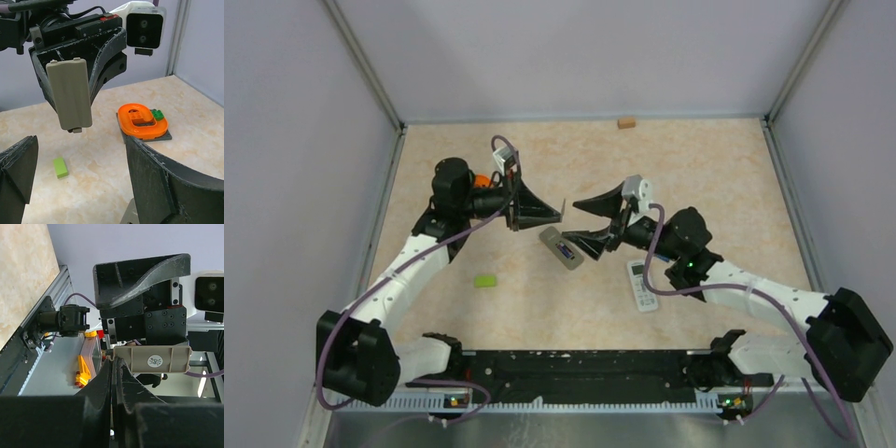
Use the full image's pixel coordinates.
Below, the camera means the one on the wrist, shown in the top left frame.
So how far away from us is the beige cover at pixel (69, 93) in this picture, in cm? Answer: 14.5 cm
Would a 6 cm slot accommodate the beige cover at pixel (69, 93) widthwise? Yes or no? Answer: yes
